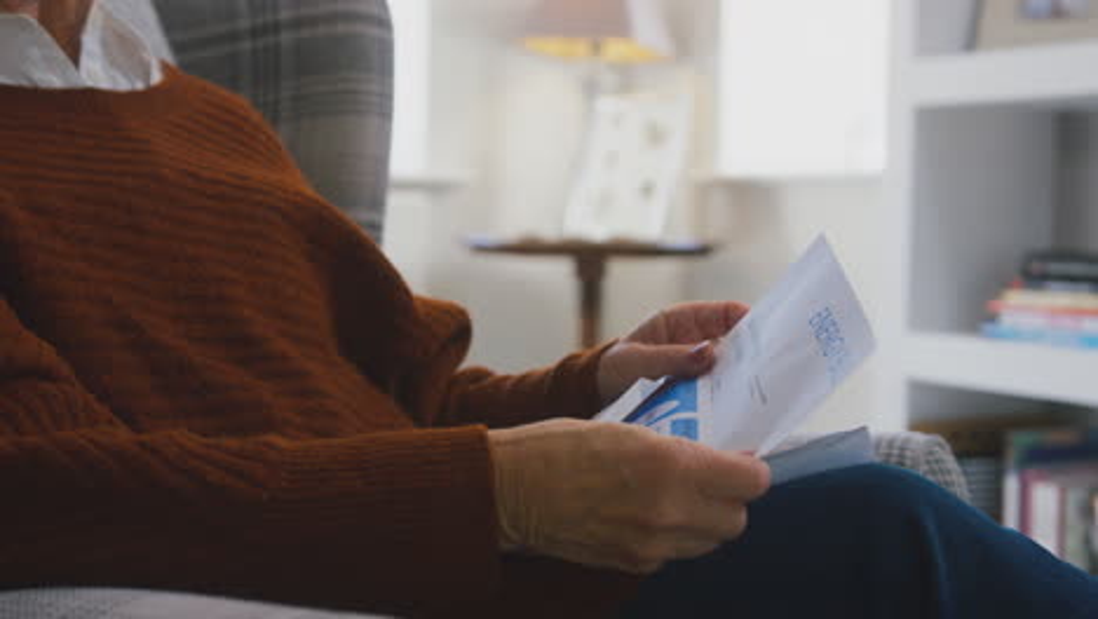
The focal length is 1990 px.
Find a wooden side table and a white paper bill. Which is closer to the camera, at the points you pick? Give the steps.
Wooden side table: at (590, 266), depth ≈ 344.9 cm
White paper bill: at (766, 364), depth ≈ 138.3 cm
Depths: 138.3 < 344.9
Closer to the camera: white paper bill
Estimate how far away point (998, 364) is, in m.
2.521
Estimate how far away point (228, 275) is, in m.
1.579
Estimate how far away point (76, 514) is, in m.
1.284
